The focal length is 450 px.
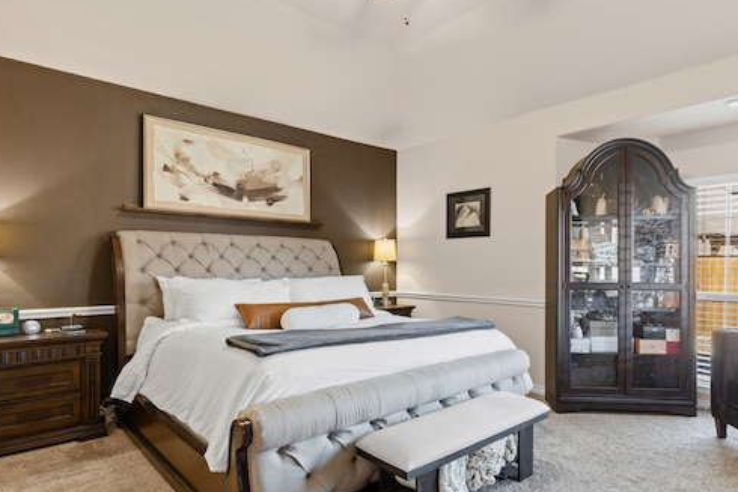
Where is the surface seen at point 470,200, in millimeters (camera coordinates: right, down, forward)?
(1109, -484, 4826)

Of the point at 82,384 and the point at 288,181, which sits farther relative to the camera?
the point at 288,181

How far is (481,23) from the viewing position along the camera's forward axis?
3.69 metres

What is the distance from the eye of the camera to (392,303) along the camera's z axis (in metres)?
5.36

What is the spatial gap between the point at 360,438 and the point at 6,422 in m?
2.40

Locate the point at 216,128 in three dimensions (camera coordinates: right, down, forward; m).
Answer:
(-1.39, -1.07, 4.37)

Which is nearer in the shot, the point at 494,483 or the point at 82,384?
the point at 494,483

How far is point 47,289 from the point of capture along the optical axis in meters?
3.59

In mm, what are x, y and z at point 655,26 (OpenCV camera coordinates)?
(2028, -1550, 3081)

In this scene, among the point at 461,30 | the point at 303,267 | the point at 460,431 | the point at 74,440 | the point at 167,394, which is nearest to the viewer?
the point at 460,431

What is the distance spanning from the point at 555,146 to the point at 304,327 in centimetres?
278

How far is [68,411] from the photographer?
3.22 meters

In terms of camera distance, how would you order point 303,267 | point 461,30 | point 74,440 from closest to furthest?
point 74,440 < point 461,30 < point 303,267

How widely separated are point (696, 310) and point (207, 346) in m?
3.89

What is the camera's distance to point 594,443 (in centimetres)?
293

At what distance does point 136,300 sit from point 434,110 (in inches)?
131

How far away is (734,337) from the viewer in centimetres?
283

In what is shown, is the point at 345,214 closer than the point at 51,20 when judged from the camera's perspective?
No

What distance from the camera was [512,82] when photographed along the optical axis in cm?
409

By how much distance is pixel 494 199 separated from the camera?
4.59 metres

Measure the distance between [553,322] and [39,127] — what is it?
426 centimetres

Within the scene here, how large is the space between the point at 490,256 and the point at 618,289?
133 cm

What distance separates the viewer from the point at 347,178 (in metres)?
5.29
